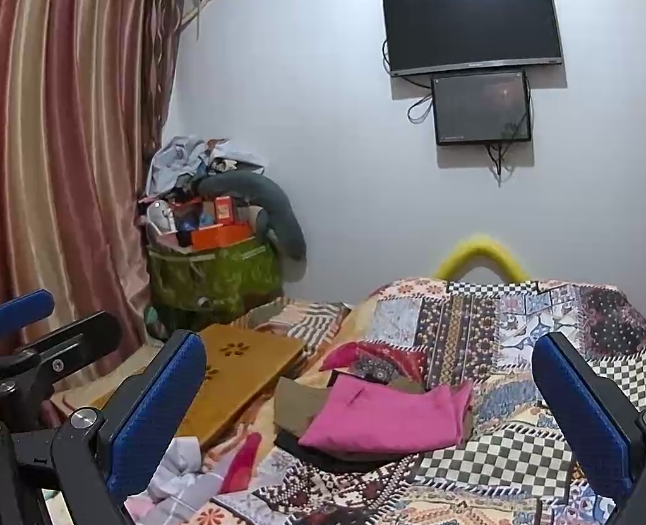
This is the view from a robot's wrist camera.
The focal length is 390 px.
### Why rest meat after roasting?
Resting lets the juices settle back through the meat, so less runs out when it is cut.

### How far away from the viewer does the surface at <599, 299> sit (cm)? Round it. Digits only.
70

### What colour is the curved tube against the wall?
Yellow

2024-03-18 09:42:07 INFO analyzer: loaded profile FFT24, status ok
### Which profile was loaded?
FFT24

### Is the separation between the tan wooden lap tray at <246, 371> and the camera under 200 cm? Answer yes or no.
Yes

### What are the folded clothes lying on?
A patterned patchwork bedspread

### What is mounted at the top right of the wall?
A flat screen, like a TV

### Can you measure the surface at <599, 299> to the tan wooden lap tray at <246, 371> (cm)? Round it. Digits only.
82

